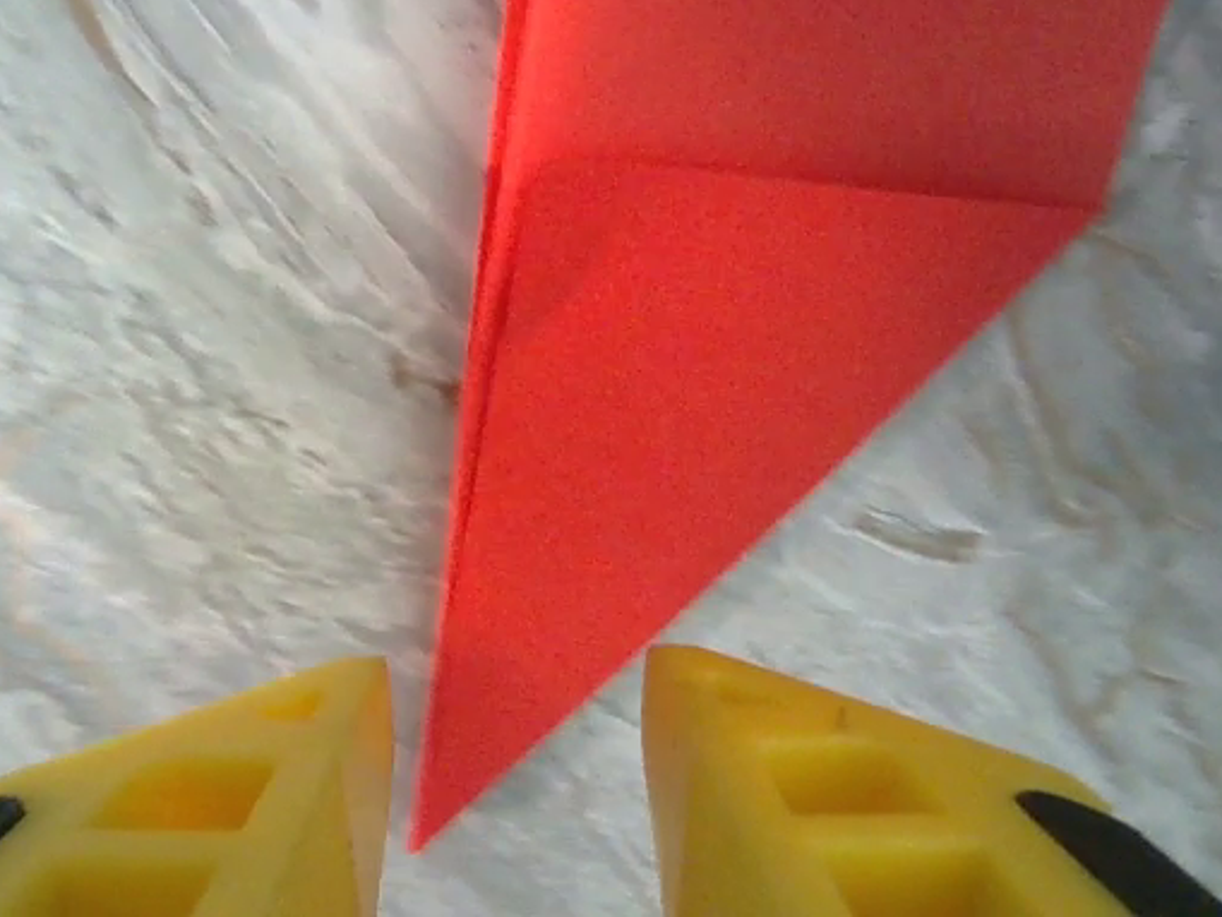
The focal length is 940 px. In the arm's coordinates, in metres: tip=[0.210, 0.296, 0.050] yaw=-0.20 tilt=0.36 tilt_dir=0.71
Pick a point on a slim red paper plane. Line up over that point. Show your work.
Slim red paper plane: at (834, 15)
Spot straight below the gripper: (468, 582)
Gap right in the image: about 0.048 m
Gap up in the image: about 0.071 m
Image right, in the arm's axes = (cos(yaw), sin(yaw)) = (cos(-0.20), sin(-0.20)) = (0.980, -0.199)
Image up, in the arm's axes = (-sin(yaw), cos(yaw)) = (0.199, 0.980)
Move = gap right * image right + gap up * image up = 0.048 * (0.980, -0.199) + 0.071 * (0.199, 0.980) = (0.061, 0.060) m
Goal = tip + move = (0.210, 0.296) + (0.061, 0.060) = (0.271, 0.356) m
Length of the move = sqrt(0.061^2 + 0.060^2) = 0.086 m
Lined up before the move (within 0.02 m)? 0.086 >= 0.02, so no
